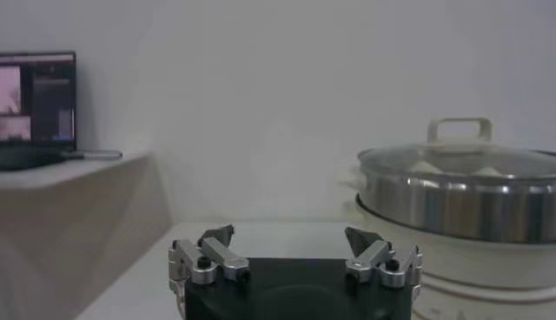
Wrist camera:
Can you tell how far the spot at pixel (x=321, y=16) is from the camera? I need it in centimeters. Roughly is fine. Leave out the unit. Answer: 69
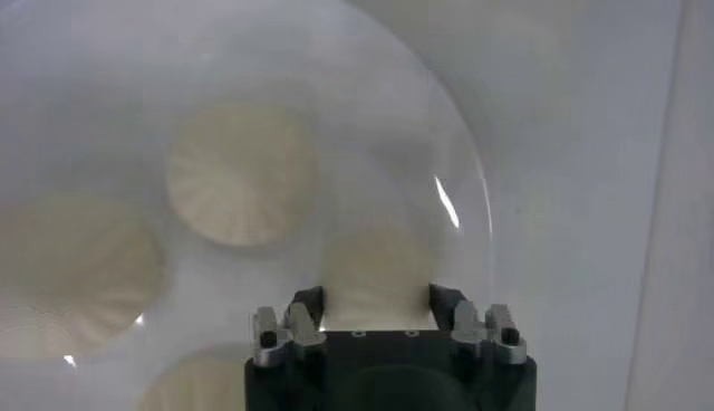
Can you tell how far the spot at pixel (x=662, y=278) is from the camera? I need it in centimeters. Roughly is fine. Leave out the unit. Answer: 32
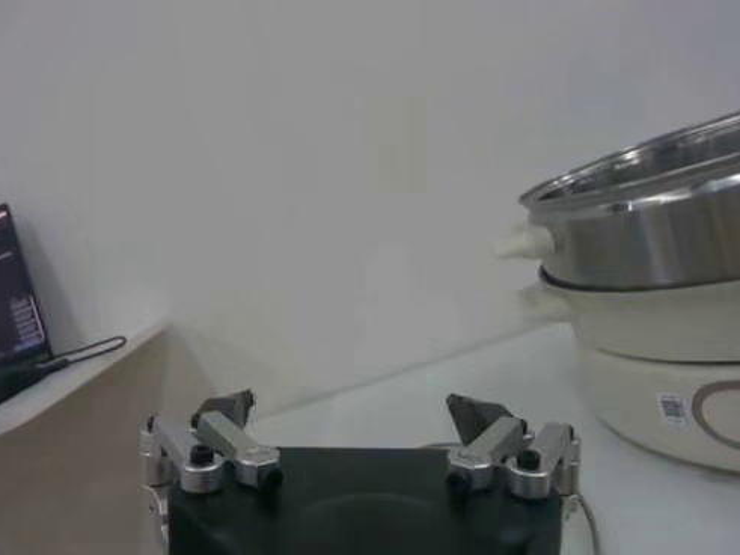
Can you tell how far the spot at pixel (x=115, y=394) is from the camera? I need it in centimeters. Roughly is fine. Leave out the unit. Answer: 80
